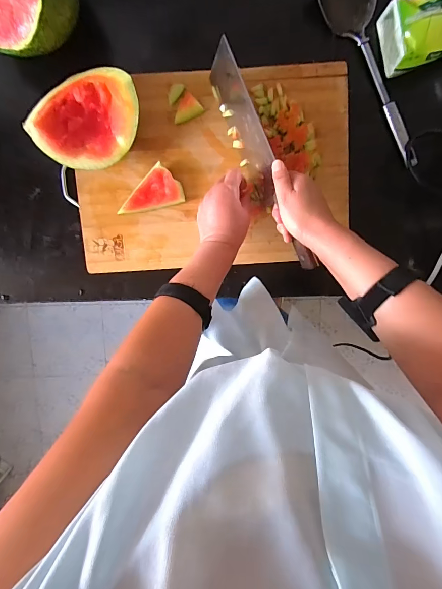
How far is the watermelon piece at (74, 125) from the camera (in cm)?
46.1
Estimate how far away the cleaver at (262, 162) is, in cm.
46.6
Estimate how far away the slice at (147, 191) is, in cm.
50.4
